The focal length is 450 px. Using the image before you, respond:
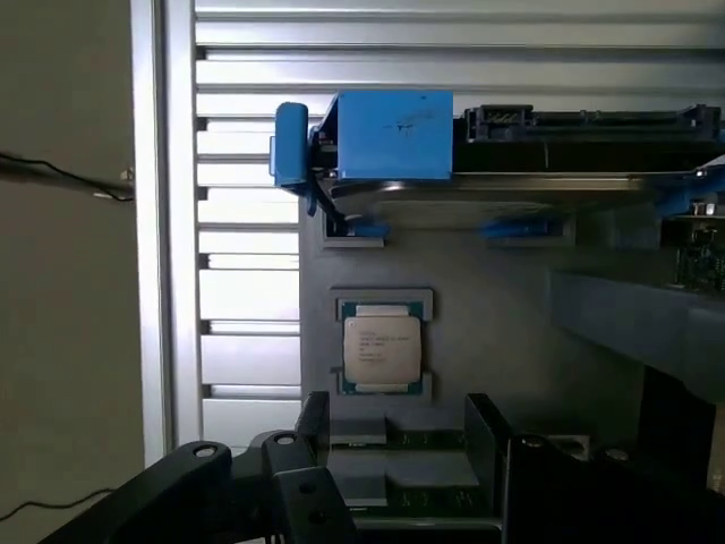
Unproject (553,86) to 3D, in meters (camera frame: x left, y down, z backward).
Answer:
(-0.108, -0.108, -0.250)

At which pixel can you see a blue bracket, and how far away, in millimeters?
(397, 136), 97 millimeters

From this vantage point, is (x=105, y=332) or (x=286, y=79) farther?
(x=105, y=332)

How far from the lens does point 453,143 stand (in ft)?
0.338

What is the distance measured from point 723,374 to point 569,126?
0.080 metres

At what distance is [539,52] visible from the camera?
24.8 centimetres

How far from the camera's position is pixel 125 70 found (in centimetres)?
104.5

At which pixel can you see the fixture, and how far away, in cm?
(486, 330), 25.3 cm

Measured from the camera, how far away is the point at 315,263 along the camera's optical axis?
252 mm

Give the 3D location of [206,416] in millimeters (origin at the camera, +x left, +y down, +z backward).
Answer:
(93, 84, -266)

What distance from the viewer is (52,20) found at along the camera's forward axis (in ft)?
3.436

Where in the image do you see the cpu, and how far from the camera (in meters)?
(383, 349), 0.240 meters

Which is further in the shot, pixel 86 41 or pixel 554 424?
pixel 86 41

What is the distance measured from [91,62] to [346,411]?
117.3 cm

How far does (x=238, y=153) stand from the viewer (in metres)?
0.255

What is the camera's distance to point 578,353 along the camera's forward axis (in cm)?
25.2

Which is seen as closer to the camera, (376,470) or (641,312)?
(641,312)

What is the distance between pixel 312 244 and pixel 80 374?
1122 millimetres

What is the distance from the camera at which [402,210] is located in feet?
0.516

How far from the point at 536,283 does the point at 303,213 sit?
0.137m
